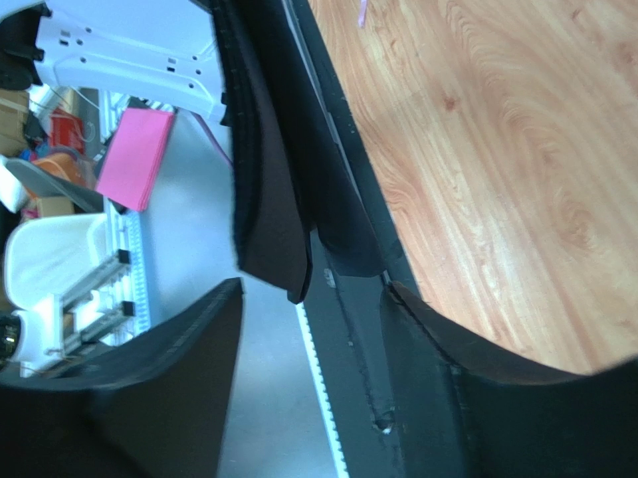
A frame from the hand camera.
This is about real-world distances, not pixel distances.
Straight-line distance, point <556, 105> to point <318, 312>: 348mm.
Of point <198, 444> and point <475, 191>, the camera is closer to point <198, 444>.
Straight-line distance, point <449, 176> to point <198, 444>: 433mm.
